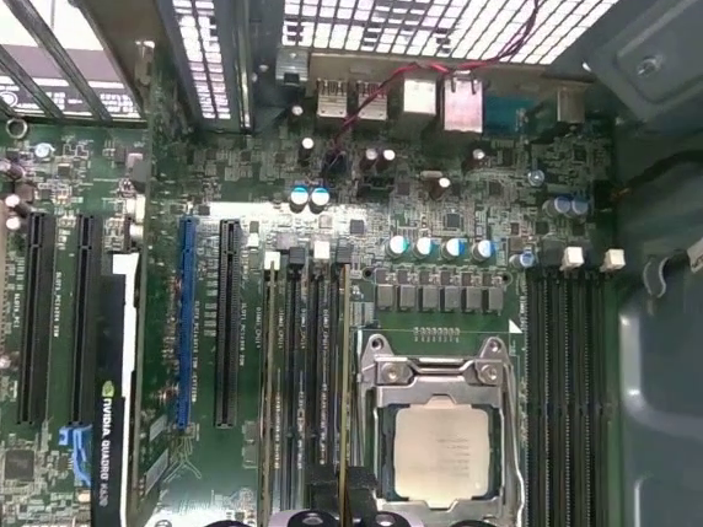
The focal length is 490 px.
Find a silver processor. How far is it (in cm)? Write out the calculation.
Pixel: (444, 455)
Opposite edges: (442, 398), (442, 507)
Size in the image = 507 - 398 = 109 px
Real size ≈ 4.8 cm
Distance = focal length * real size / size in the image = 490 * 4.8 / 109 = 21.6 cm
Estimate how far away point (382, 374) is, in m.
0.218
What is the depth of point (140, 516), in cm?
15.7
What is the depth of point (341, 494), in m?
0.142
